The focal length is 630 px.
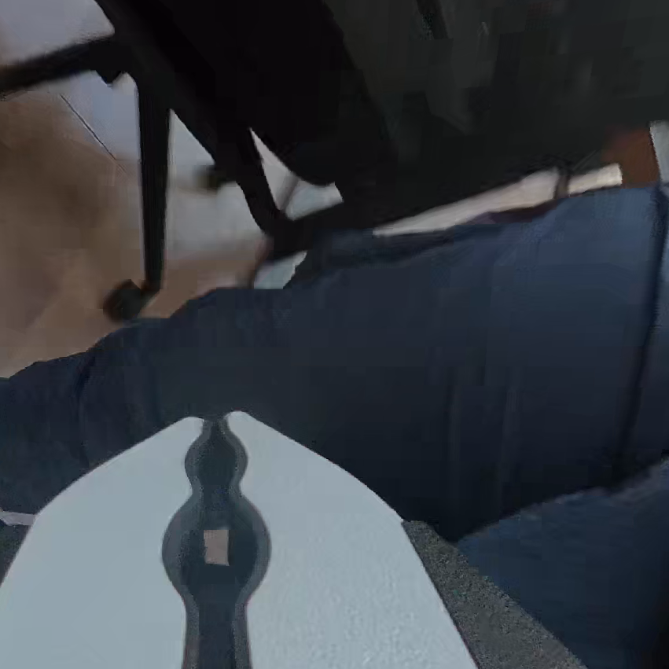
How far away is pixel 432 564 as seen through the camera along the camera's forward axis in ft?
0.285

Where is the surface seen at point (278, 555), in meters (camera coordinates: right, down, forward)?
(-0.008, 0.032, 0.085)

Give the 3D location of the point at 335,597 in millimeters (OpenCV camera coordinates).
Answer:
(0, 35, 78)

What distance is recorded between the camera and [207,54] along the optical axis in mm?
761

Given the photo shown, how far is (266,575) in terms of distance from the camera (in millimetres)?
81

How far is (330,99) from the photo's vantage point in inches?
30.41

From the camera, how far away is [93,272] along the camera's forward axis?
3.442ft

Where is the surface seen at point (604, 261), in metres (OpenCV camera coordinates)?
(0.110, -0.024, 0.309)

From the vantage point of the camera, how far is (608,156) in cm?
73.0

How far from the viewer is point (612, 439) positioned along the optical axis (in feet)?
0.909

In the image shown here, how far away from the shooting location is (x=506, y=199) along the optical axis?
3.207ft

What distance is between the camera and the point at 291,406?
31.8 centimetres
